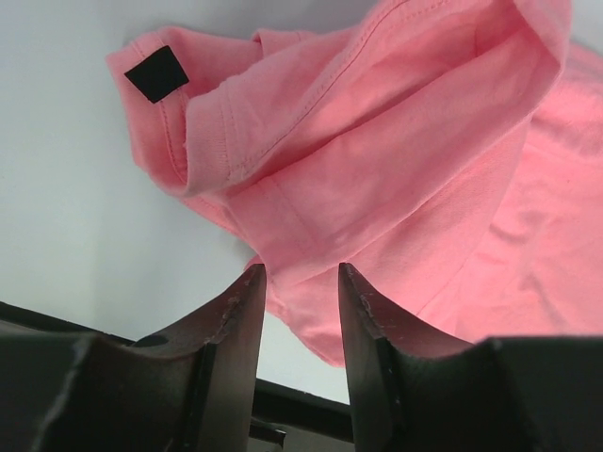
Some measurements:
Input: Which side should I shove the small black tag located at (156, 72) from, right or left, so it slides out of the frame across the more distant side edge?
A. right
B. left
Output: B
Input: Which way should the camera pan to bring the small black tag located at (156, 72) to the centre of the view, left or right?
A. right
B. left
Output: B
Input: Is less or more of the shirt located at (405, 159) found on the photo's left half than on its right half?
A. more
B. less
Output: B
